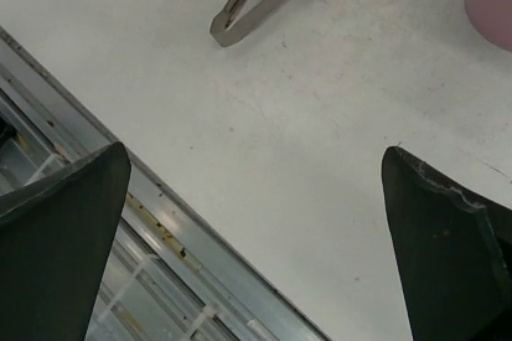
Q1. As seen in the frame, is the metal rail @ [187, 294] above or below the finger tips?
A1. below

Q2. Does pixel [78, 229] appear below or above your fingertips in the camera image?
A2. below

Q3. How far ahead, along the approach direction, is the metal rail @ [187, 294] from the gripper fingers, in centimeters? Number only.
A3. 3.7

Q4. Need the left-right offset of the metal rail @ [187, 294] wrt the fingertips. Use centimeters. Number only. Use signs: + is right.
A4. -5.9

